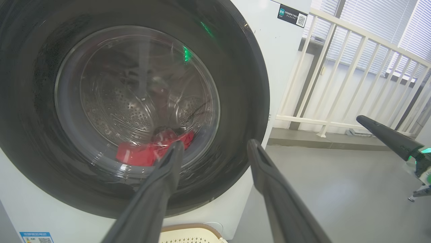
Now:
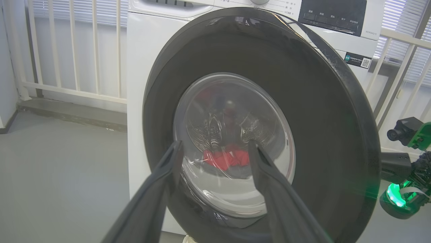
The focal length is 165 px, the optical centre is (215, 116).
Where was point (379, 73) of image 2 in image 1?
[307, 51]
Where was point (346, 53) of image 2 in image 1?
[281, 6]
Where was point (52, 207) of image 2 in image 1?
out of view
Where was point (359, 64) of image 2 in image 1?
[295, 22]
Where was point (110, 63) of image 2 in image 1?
out of view
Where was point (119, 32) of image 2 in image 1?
out of view
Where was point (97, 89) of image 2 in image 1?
out of view
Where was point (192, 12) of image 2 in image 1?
out of view
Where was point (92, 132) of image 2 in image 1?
out of view
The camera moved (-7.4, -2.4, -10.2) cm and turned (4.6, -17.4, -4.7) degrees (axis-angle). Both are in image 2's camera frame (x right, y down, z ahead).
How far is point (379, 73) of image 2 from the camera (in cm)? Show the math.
Same point in image 1: (307, 51)
Lens distortion: too large to triangulate
Depth by eye ~ 106.1 cm
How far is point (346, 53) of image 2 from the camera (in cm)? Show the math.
Same point in image 1: (281, 6)
Lens distortion: too large to triangulate
Depth by eye ~ 36.7 cm
